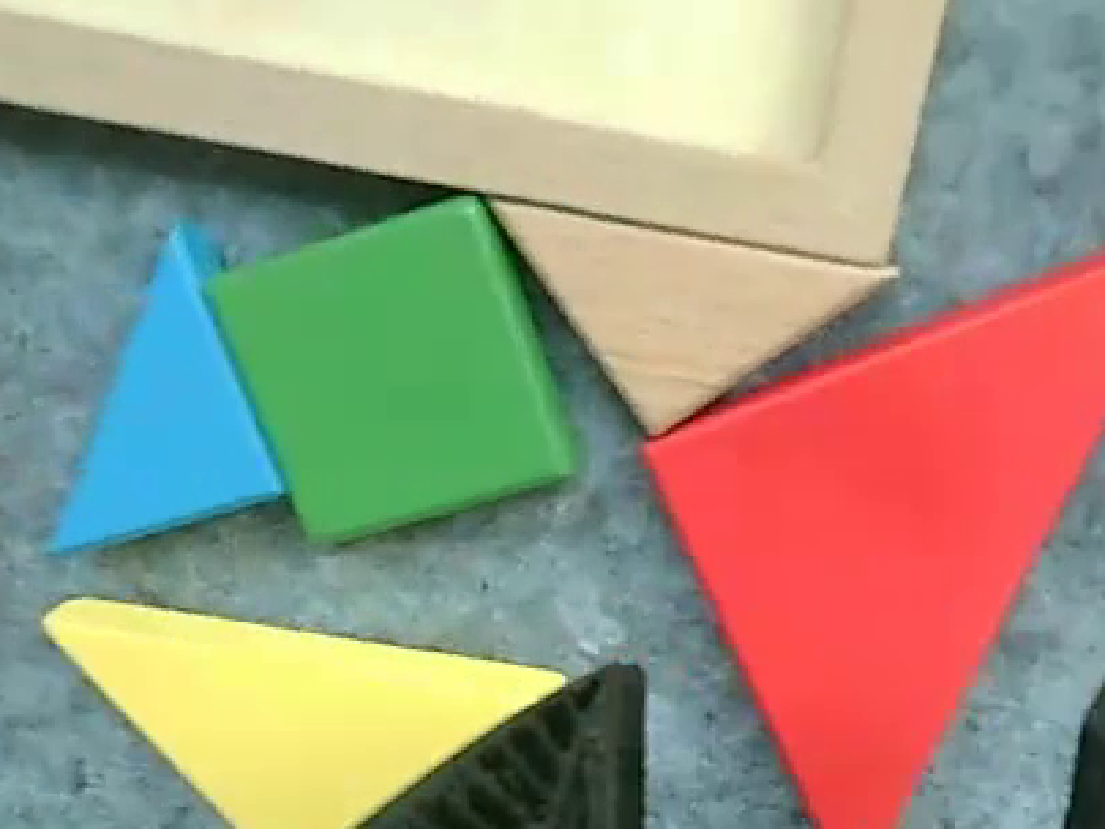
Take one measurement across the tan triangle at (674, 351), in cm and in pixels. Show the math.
Real size ≈ 2.3 cm
Edge pixels: (661, 428), (694, 237)
Apparent size = √((694 − 661)² + (428 − 237)²) = 194 px
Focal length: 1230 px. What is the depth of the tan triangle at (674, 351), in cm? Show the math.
Distance from the camera = focal length × real size / apparent size = 1230 × 2.3 / 194 = 14.6 cm
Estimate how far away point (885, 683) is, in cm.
15.2
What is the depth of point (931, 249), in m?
0.142
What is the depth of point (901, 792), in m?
0.157
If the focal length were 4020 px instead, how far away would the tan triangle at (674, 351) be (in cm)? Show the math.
Distance from the camera = focal length × real size / apparent size = 4020 × 2.3 / 194 = 47.7 cm
